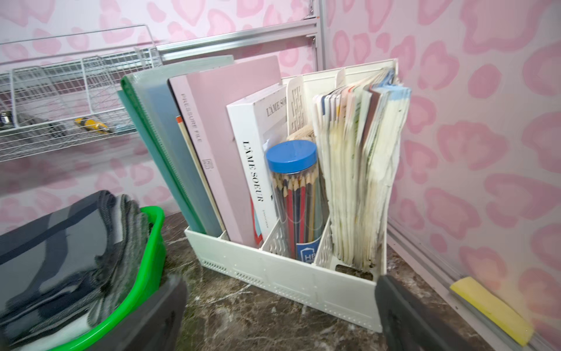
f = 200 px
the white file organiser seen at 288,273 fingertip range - 8in
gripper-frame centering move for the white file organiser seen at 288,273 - right: 1in and down: 6in
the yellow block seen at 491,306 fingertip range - 15in
